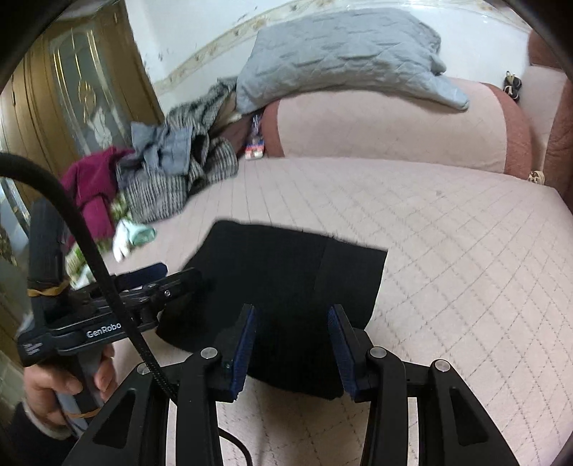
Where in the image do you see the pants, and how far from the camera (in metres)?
(287, 272), 0.178 metres

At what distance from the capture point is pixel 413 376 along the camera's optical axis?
6.4 cm

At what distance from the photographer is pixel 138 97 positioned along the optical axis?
2.675 feet

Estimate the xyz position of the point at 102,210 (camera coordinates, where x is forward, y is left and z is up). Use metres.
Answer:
(0.405, 0.474, 0.109)

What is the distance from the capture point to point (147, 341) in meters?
0.23

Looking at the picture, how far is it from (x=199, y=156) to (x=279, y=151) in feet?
0.79

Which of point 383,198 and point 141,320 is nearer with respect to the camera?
point 141,320

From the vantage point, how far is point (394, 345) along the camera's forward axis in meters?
0.17

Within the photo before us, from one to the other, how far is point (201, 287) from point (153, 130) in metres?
0.67

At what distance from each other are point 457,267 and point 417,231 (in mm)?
76

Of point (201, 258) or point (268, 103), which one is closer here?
point (201, 258)

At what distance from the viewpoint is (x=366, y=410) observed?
0.434 ft

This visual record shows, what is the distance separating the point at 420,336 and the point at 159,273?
0.27 meters

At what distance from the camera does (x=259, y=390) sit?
0.17 metres

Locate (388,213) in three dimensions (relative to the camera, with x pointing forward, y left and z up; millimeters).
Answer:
(293, -146, 58)

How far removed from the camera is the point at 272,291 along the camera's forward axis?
172 mm

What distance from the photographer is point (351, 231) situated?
28.6cm

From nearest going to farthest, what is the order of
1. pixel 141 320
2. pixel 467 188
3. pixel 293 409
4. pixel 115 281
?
pixel 141 320 → pixel 293 409 → pixel 115 281 → pixel 467 188
